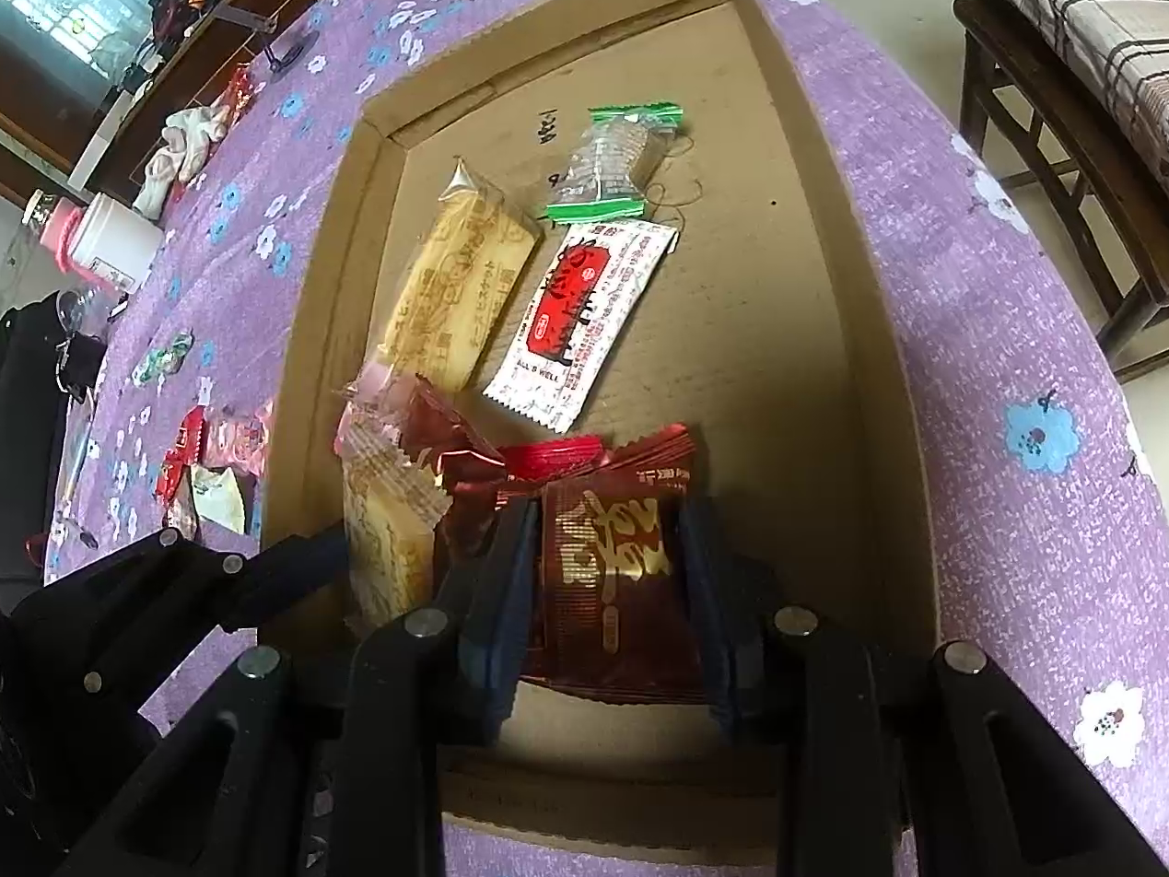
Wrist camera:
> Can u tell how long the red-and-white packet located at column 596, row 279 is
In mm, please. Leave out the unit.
70
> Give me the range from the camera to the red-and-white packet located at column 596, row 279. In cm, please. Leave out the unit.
17.3
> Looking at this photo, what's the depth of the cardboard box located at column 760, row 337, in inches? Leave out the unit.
6.2
